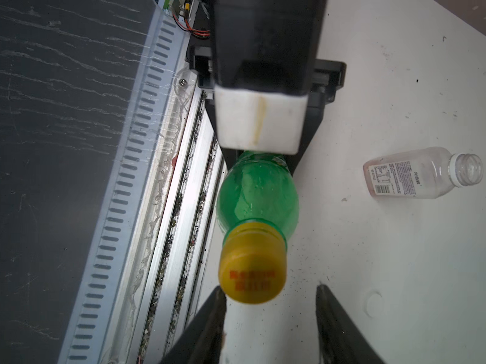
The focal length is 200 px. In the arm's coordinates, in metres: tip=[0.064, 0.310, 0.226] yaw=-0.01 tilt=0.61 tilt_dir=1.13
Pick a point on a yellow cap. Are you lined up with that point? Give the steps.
Yellow cap: pixel (252, 270)
Going straight down, the gripper lands at: (231, 228)
Error right in the picture ≈ -0.012 m, after correcting for the viewing angle (in raw pixels, the point is right of the landing spot)
Error up in the picture ≈ 0.016 m, after correcting for the viewing angle (in raw pixels, the point is below the landing spot)
Picture right, in the arm's axes = (cos(yaw), sin(yaw)) = (cos(-0.01), sin(-0.01)) = (1.000, -0.010)
Picture up, in the arm's axes = (-sin(yaw), cos(yaw)) = (0.010, 1.000)
Move = error right × picture right + error up × picture up = -0.012 × (1.000, -0.010) + 0.016 × (0.010, 1.000) = (-0.012, 0.016) m
Goal = tip + move = (0.064, 0.310) + (-0.012, 0.016) = (0.052, 0.326) m
Distance to move = √((-0.012)² + 0.016²) = 0.02000 m
Lined up (within 0.02 m)? 0.02000 ≥ 0.02, so no
